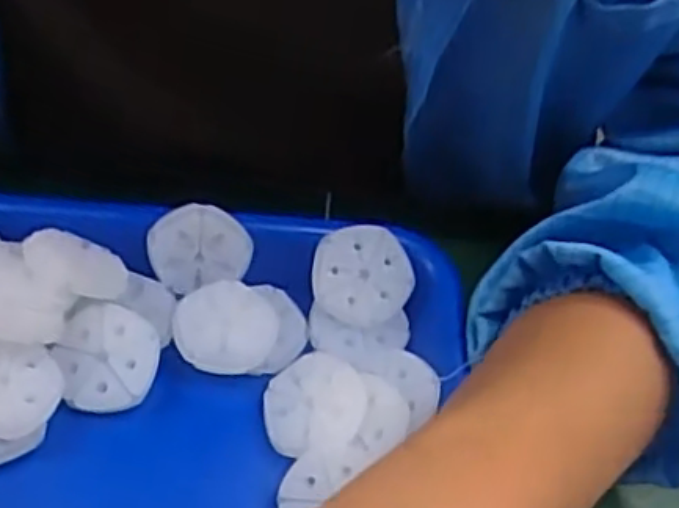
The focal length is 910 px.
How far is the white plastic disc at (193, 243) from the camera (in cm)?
34.1
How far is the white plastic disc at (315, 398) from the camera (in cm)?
32.2
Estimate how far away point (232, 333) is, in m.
0.334
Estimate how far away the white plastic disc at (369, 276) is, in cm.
34.8
